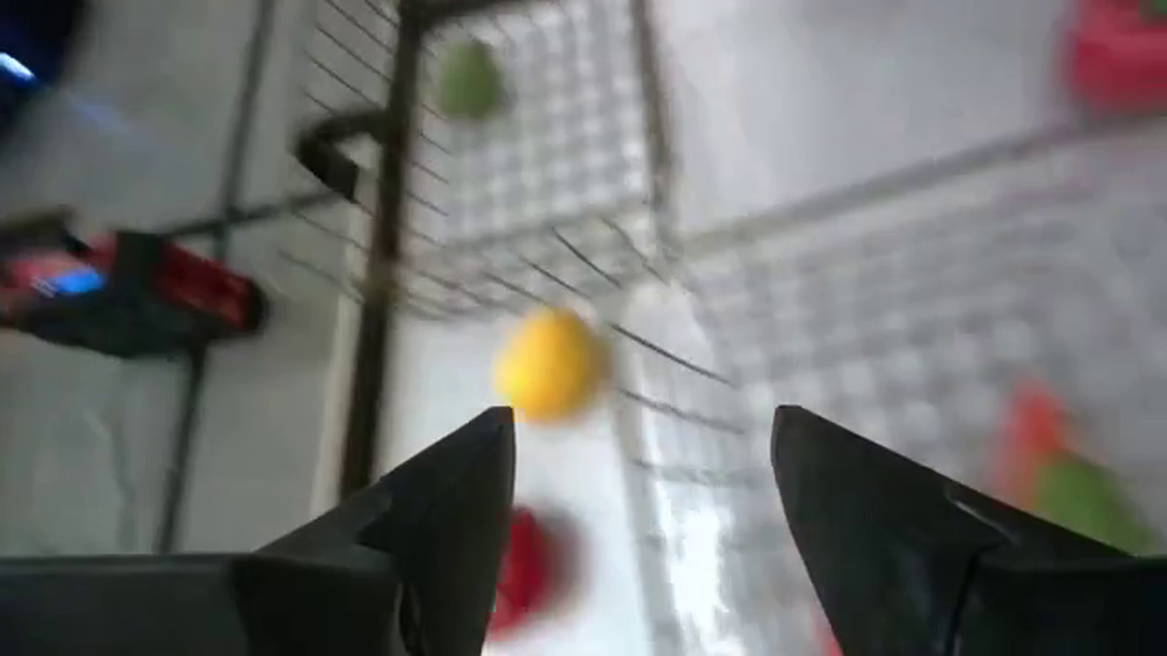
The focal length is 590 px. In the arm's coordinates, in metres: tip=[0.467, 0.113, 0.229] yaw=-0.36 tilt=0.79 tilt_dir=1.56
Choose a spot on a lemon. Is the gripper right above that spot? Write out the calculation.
Lemon: at (549, 361)
Where the gripper would land: (756, 523)
Offset right in the picture ≈ -0.099 m
Offset up in the picture ≈ 0.086 m
Picture right, in the arm's axes = (cos(yaw), sin(yaw)) = (cos(-0.36), sin(-0.36)) = (0.936, -0.352)
Picture up, in the arm's axes = (-sin(yaw), cos(yaw)) = (0.352, 0.936)
Move = offset right × picture right + offset up × picture up = -0.099 × (0.936, -0.352) + 0.086 × (0.352, 0.936) = (-0.062, 0.115) m
Target = tip + move = (0.467, 0.113) + (-0.062, 0.115) = (0.405, 0.228) m
Length of the move = √((-0.062)² + 0.115²) = 0.131 m
Lined up (within 0.02 m)? 0.131 ≥ 0.02, so no
